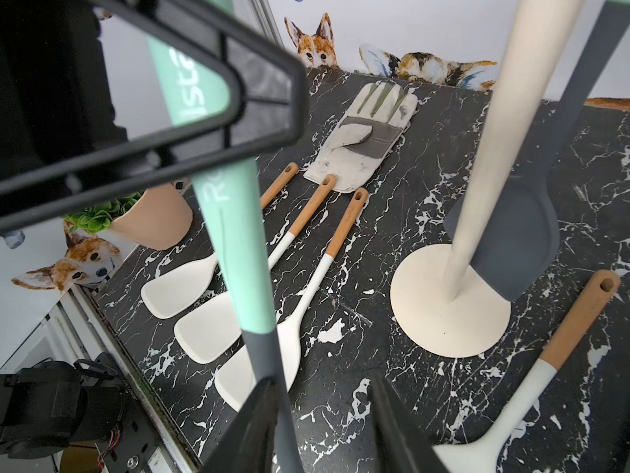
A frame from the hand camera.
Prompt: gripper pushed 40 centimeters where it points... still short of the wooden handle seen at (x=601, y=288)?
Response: No

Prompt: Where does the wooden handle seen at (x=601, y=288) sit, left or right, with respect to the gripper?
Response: Right for the wooden handle seen at (x=601, y=288).

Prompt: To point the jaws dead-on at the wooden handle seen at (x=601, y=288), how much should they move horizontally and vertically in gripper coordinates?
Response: It's 31.0 centimeters right and 9.0 centimeters down.

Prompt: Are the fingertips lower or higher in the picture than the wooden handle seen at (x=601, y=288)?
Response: In the picture, the fingertips appear lower than the wooden handle seen at (x=601, y=288).

